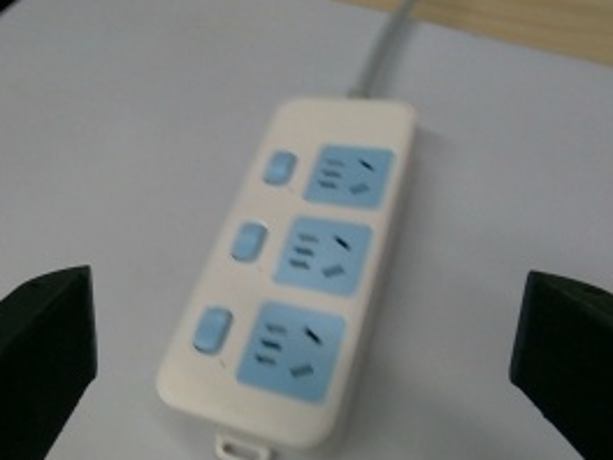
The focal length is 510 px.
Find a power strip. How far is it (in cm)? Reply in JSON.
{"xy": [265, 351], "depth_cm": 18.9}
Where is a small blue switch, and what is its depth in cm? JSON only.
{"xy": [217, 317], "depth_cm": 20.2}
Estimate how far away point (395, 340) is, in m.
0.21
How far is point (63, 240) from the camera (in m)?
0.29
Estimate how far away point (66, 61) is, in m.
0.40
